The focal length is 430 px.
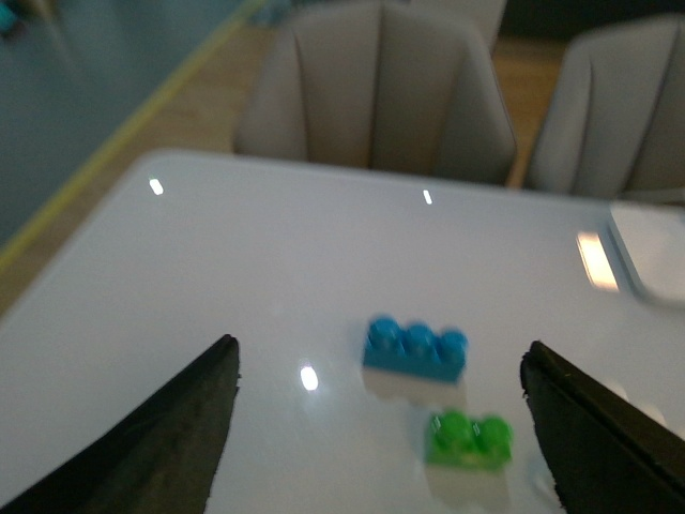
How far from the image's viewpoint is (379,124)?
2.419 feet

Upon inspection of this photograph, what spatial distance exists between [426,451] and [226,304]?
267mm

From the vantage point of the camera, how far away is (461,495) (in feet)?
1.149

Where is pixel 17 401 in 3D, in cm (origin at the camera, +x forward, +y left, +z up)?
(40.1, 30.7, -13.1)

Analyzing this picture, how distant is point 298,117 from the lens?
72.2cm

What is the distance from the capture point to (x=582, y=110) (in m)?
0.660

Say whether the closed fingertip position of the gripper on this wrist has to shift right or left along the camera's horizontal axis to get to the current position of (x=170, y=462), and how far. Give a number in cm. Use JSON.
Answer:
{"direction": "left", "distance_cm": 3.6}

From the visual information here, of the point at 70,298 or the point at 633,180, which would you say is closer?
the point at 70,298

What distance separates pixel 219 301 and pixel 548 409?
443mm

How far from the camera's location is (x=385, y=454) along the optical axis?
1.217 feet

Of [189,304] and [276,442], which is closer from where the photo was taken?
[276,442]

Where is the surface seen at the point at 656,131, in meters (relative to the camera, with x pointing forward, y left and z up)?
(0.693, -0.517, 0.215)

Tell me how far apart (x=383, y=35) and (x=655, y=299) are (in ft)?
1.783

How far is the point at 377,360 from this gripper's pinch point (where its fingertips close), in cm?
31.9

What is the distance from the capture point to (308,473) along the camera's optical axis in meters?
0.359

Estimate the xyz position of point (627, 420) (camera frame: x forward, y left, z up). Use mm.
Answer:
(73, -49, -27)

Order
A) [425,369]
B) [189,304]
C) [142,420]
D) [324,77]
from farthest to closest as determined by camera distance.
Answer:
[324,77] → [189,304] → [425,369] → [142,420]

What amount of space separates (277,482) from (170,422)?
12.75 inches

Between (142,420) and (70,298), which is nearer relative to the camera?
(142,420)

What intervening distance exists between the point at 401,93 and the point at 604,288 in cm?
42.4

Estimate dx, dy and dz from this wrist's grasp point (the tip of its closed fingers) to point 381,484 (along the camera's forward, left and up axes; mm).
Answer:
(253, -25, -164)

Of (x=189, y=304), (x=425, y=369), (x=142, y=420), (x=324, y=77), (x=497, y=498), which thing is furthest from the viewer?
(x=324, y=77)

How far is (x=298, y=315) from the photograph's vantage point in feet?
1.566

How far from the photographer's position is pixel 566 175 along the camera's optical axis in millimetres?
685

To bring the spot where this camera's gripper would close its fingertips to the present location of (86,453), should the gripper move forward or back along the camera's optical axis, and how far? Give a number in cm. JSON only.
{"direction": "back", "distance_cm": 3.8}

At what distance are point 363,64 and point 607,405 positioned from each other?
2.344 feet

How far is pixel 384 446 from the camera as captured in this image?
376 mm
